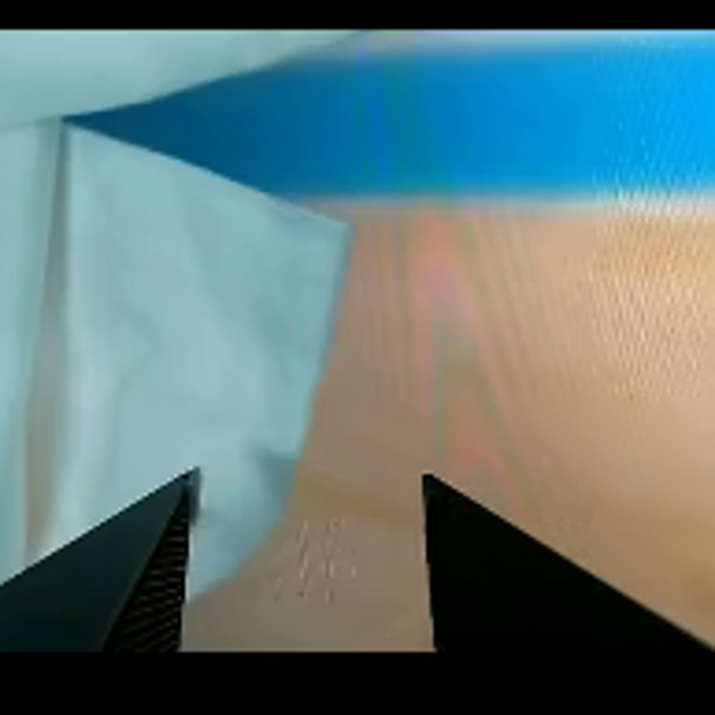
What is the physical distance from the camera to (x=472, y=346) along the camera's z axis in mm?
186

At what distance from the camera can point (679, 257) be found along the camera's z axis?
0.162m

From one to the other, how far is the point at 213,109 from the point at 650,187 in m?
0.107

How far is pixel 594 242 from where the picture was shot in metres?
0.170

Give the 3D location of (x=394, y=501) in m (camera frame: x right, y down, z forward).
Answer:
(0.009, 0.035, 0.205)

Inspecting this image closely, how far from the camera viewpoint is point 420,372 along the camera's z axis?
0.636ft

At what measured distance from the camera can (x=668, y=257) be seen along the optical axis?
0.164m

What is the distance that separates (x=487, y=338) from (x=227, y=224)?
7.5cm

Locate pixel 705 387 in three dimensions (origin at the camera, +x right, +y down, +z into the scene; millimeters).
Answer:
(64, 6, 162)

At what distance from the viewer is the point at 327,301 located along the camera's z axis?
204 mm

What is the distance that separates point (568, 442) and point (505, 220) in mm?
48

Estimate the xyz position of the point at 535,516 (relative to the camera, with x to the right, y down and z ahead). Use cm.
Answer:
(3.9, 3.5, 18.7)

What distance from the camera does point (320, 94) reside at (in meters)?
0.196

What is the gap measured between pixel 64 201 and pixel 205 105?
0.061m

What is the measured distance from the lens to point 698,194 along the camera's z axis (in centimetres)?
16.0

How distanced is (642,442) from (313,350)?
79 millimetres

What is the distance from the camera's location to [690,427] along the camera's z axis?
16.5 centimetres
